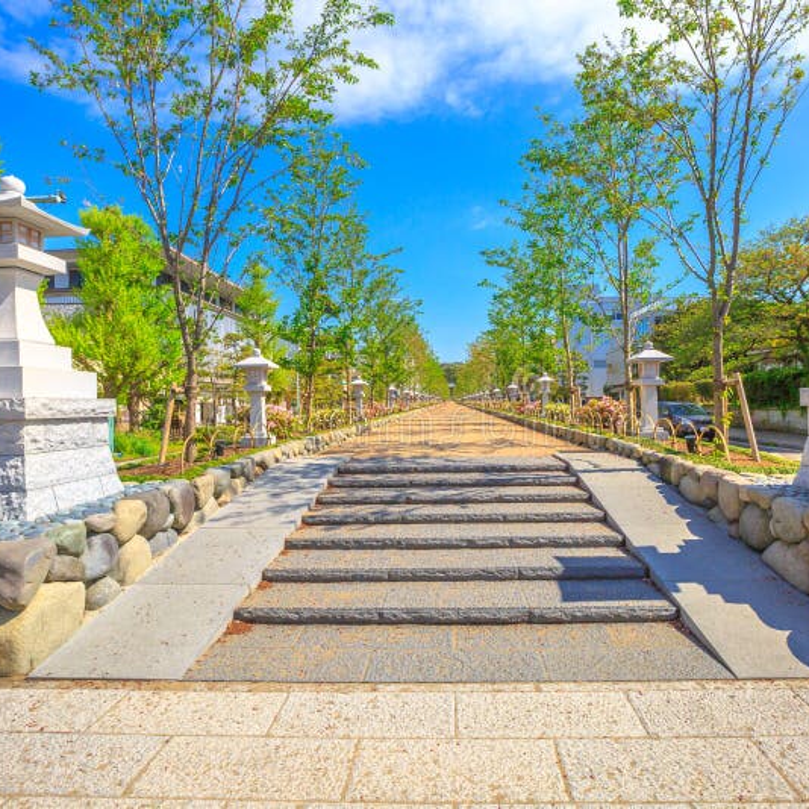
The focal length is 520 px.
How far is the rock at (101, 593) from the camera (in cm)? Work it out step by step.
Edges: (85, 608), (122, 587)
Physical size ≈ 34.1 cm
Apparent size = √((122 − 85)² + (608 − 587)²) = 43 px
Distance from the camera = focal length × physical size ÷ apparent size = 520 × 34.1 ÷ 43 = 412.4 cm
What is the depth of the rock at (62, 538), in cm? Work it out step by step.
Edges: (41, 535), (87, 535)
Physical size ≈ 34.3 cm
Apparent size = 87 − 41 = 46 px
Distance from the camera = focal length × physical size ÷ apparent size = 520 × 34.3 ÷ 46 = 387.7 cm
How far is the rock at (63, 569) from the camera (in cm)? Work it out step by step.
Edges: (46, 576), (84, 576)
Physical size ≈ 28.7 cm
Apparent size = 84 − 46 = 38 px
Distance from the camera = focal length × physical size ÷ apparent size = 520 × 28.7 ÷ 38 = 392.7 cm
